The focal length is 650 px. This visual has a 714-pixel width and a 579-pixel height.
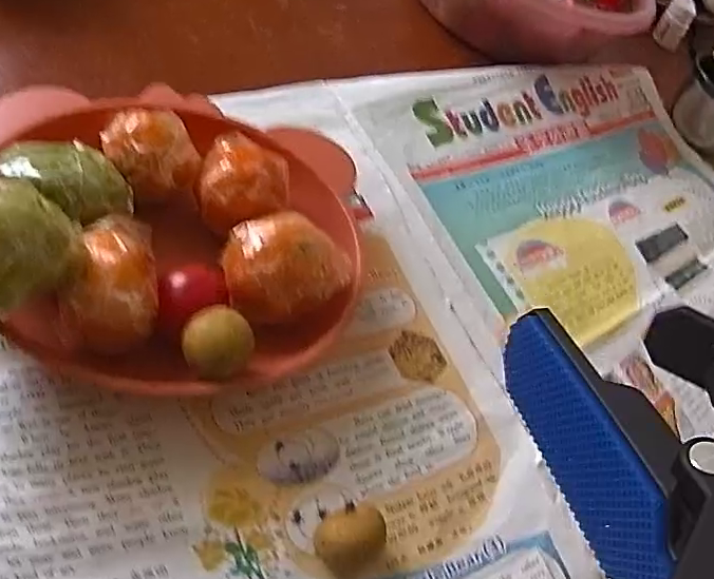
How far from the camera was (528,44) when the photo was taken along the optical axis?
0.406 meters

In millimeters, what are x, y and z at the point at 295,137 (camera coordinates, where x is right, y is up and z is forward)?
(-27, 68, 285)

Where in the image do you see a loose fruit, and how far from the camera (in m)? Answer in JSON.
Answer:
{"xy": [350, 538], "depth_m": 0.202}

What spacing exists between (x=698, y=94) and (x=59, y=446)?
0.461 metres

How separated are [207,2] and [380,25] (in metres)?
0.118

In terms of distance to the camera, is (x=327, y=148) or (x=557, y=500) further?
(x=327, y=148)

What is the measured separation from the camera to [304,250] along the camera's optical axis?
9.08 inches

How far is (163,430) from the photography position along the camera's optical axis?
21.9cm

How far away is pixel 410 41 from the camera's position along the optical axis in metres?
0.410

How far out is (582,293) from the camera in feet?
1.071

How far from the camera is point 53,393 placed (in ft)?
0.689

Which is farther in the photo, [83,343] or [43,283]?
[83,343]

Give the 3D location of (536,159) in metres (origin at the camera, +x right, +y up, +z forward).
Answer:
(0.109, 0.073, 0.376)

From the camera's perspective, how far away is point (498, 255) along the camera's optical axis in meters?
0.322

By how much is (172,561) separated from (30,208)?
0.123 m

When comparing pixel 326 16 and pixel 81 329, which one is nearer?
pixel 81 329

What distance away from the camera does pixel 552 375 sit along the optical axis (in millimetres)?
107

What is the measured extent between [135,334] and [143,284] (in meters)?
0.017
